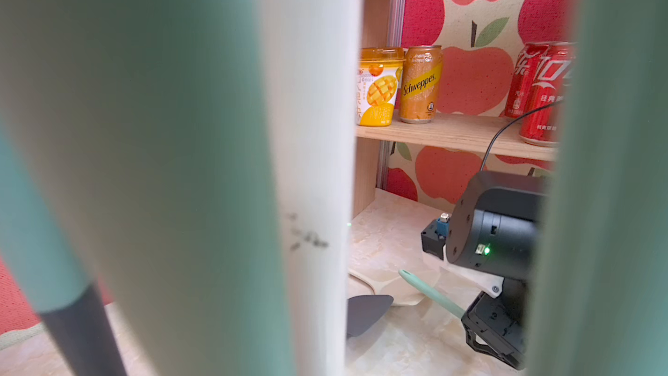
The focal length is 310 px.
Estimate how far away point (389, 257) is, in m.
0.594
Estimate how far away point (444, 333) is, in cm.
43.7
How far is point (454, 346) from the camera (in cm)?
41.8
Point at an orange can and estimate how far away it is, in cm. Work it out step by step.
Position in the image: (421, 76)
Edge pixels: (402, 81), (438, 86)
Span in the image = sqrt((438 - 402)**2 + (86 - 81)**2) = 36 px
True span ~ 6.1 cm
Distance from the camera = focal length * true span / span in the image = 310 * 6.1 / 36 = 52.5 cm
